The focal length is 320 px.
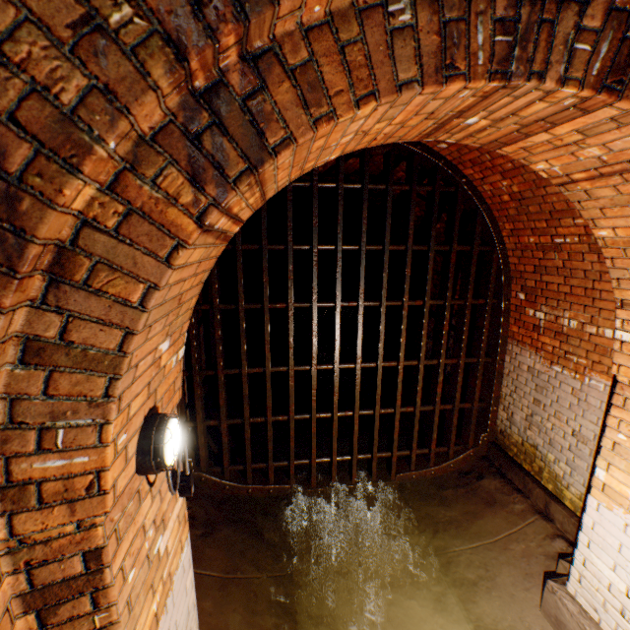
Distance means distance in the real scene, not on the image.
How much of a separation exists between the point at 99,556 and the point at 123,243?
3.81 feet

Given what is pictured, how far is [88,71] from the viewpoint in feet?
2.42

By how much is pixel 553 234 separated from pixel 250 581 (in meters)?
4.84

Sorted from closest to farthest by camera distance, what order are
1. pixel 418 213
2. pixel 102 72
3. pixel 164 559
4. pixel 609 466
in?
pixel 102 72, pixel 164 559, pixel 609 466, pixel 418 213

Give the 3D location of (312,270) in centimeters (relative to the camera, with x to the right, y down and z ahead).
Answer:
(-3, -55, 387)

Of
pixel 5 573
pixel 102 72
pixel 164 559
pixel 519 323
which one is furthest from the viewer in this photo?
pixel 519 323

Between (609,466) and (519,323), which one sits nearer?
(609,466)

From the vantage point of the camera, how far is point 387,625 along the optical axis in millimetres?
3064

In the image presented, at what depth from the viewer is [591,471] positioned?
130 inches

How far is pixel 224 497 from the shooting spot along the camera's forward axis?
425cm

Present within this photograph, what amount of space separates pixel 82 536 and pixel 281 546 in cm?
324

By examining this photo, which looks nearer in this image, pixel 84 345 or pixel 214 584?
pixel 84 345

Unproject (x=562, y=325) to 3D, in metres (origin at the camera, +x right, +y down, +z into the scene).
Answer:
(2.78, 0.12, 3.54)

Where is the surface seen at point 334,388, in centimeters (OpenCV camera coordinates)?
(26, 99, 426)

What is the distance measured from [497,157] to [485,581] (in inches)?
174

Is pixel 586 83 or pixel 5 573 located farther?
pixel 586 83

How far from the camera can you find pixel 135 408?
1269 millimetres

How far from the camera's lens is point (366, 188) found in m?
3.73

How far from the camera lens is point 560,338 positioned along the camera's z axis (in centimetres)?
358

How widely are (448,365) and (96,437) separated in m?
5.89

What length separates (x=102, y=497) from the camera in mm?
1112

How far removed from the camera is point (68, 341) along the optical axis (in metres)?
0.96

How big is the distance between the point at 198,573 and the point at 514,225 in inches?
204
